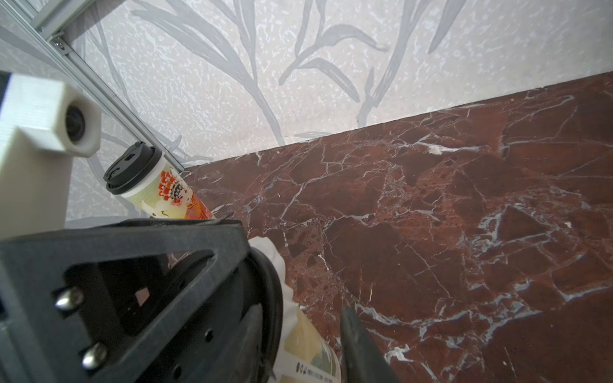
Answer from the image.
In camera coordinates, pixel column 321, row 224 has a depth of 0.342 meters.
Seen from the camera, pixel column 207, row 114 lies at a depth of 0.558 meters.
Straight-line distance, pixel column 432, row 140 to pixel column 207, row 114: 0.512 meters.
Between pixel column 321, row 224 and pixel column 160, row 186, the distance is 0.255 meters.
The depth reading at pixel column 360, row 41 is 0.381 meters.
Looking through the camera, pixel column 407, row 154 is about 0.365 meters away.
